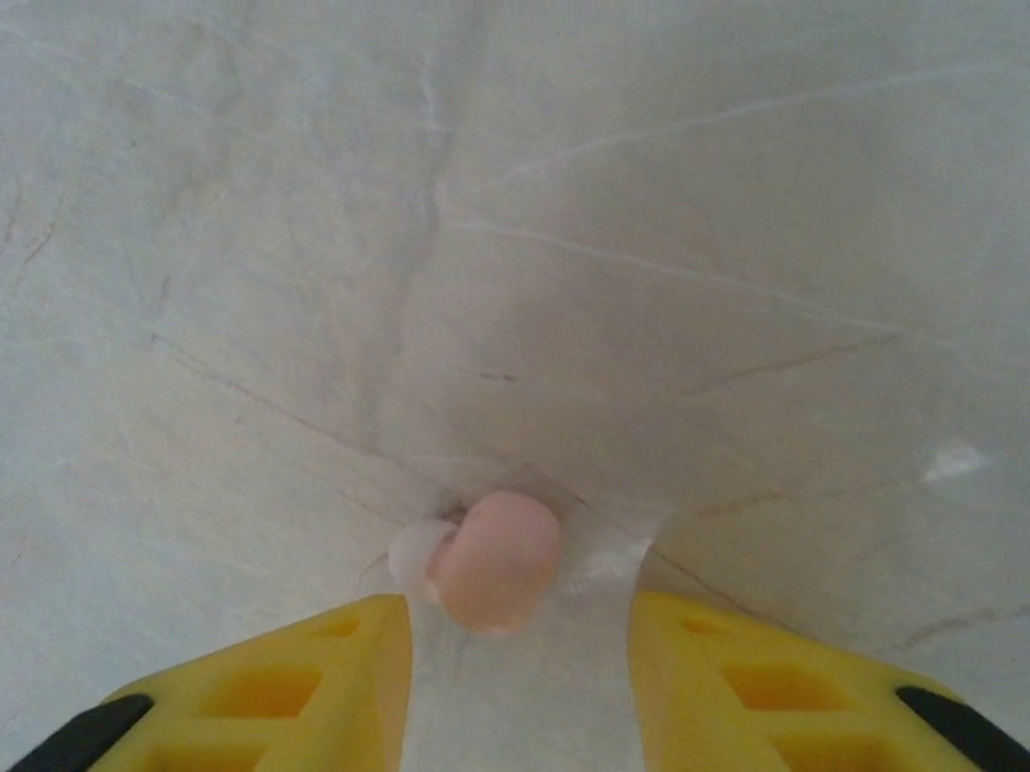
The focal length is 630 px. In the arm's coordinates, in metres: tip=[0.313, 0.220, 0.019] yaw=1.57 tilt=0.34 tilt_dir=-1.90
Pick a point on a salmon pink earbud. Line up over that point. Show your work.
Salmon pink earbud: at (498, 558)
Spot straight below the gripper: (517, 626)
Offset right in the picture ≈ -0.002 m
Offset up in the picture ≈ 0.012 m
Picture right, in the arm's axes = (cos(yaw), sin(yaw)) = (cos(1.57), sin(1.57)) = (0.001, 1.000)
Picture up, in the arm's axes = (-sin(yaw), cos(yaw)) = (-1.000, 0.001)
Move = offset right × picture right + offset up × picture up = -0.002 × (0.001, 1.000) + 0.012 × (-1.000, 0.001) = (-0.012, -0.002) m
New position = tip + move = (0.313, 0.220) + (-0.012, -0.002) = (0.301, 0.218) m
Length of the move = √((-0.012)² + (-0.002)²) = 0.012 m
Lined up before the move (within 0.02 m)? 0.012 < 0.02, so yes
